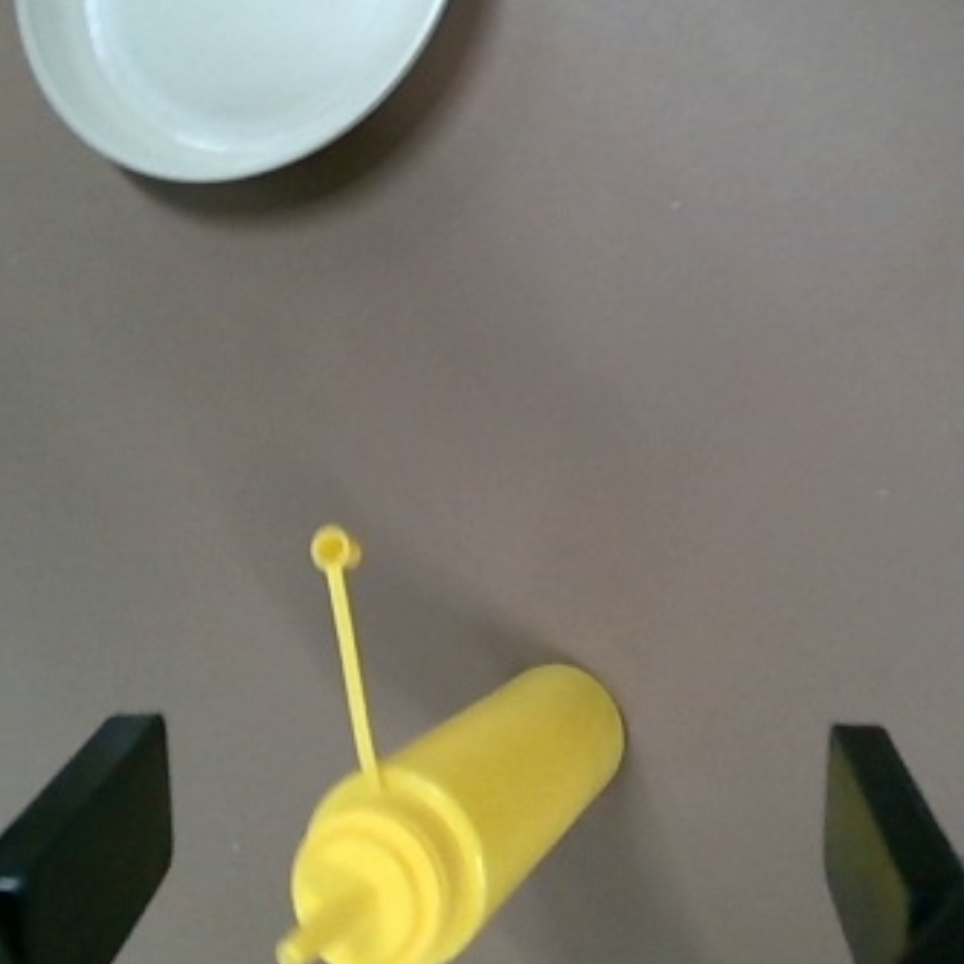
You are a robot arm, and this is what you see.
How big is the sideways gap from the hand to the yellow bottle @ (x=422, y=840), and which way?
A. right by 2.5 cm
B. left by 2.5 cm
B
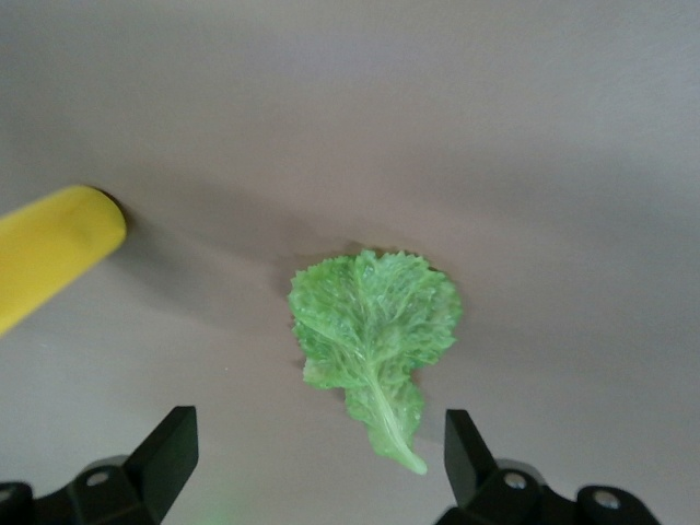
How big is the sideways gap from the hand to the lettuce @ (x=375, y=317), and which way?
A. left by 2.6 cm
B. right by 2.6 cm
B
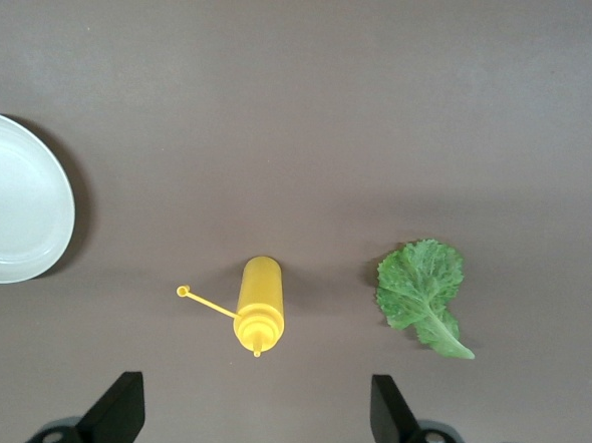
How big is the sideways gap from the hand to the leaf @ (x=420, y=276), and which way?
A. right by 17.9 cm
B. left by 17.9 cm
A
